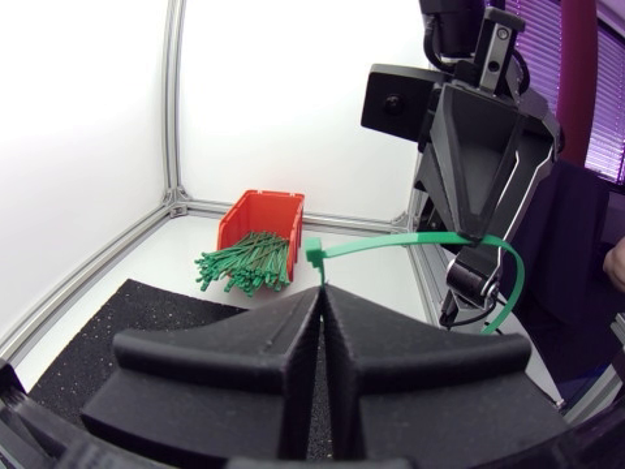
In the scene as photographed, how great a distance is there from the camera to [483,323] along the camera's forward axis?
1.305 feet

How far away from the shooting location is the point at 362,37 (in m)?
0.601

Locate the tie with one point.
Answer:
[371, 242]

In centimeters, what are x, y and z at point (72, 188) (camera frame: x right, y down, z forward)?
(-49.4, -8.3, 45.1)

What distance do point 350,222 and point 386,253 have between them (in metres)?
0.135

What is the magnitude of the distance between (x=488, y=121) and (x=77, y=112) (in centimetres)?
66.4

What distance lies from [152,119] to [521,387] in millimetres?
868

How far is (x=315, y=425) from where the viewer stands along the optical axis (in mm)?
309

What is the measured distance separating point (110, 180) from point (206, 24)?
0.486m

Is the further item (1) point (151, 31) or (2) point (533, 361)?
(1) point (151, 31)

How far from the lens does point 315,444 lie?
0.284m

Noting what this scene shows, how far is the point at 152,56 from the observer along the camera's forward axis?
59.7 centimetres

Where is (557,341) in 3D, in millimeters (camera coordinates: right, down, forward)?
(917, 432, 773)

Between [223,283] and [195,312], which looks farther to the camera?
[223,283]

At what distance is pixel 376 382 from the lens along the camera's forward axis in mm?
41

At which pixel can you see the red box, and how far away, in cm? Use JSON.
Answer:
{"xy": [262, 214], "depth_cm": 71.4}

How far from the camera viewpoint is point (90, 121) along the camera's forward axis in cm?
46.2

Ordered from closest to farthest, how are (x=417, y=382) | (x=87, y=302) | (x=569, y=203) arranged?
(x=417, y=382)
(x=87, y=302)
(x=569, y=203)

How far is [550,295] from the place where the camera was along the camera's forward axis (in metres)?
0.796
